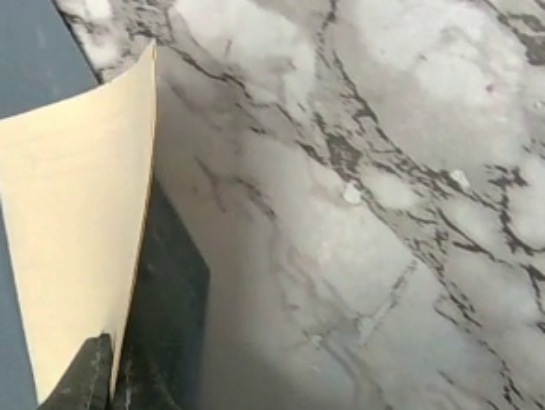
How much larger is the depth of pixel (214, 409) than that of pixel (428, 196)?
Approx. 0.023 metres.
Depth to pixel (211, 368), please.
Approx. 0.146 metres.
what is distance between pixel (367, 390) and pixel (211, 368)
Approx. 0.032 metres.
What's the camera depth reading for pixel (367, 390)?
Approx. 0.132 metres.
How far away does pixel (292, 71) sit from the point where this was shot?
Approx. 0.132 metres.
Camera distance of pixel (276, 86)?
Approx. 0.134 metres.
what is distance of pixel (413, 92) to the camera
Approx. 0.123 metres.
Straight-line distance, pixel (413, 92) to pixel (428, 196)?
Approx. 0.017 metres.
